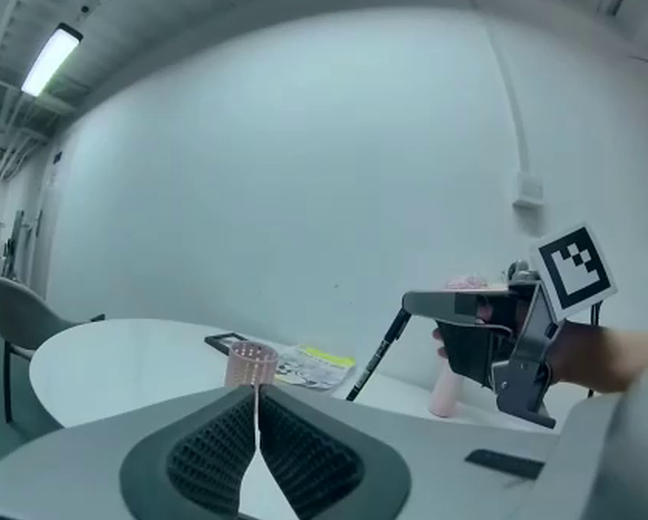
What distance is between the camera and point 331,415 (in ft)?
0.256

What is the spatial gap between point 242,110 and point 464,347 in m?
1.100

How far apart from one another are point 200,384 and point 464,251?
75.6 centimetres

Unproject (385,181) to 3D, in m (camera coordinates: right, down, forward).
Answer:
(0.198, -0.242, 0.738)

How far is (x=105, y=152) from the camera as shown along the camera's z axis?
113.3 cm

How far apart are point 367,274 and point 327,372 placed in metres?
0.309

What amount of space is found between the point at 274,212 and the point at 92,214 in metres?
1.439

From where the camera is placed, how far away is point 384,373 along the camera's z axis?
66.7cm

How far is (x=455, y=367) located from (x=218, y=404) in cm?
26.0

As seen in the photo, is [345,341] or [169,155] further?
[169,155]

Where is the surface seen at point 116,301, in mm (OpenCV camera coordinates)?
(-1125, 223, 943)

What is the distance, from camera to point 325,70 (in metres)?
0.826

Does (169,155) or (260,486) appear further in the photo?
(169,155)

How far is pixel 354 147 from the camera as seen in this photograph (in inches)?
30.27

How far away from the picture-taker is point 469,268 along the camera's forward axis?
26.22 inches

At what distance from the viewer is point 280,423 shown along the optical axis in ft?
0.267

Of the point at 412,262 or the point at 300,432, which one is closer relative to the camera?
the point at 300,432

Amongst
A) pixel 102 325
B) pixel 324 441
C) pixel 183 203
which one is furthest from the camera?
pixel 183 203

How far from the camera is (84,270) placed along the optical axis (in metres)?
1.059

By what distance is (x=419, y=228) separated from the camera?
70.5 centimetres

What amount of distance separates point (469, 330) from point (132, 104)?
2087mm

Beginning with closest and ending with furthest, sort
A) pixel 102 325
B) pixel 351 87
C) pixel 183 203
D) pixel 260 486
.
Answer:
1. pixel 260 486
2. pixel 102 325
3. pixel 351 87
4. pixel 183 203

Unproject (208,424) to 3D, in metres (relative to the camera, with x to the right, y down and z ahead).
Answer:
(-0.036, 0.057, 0.062)
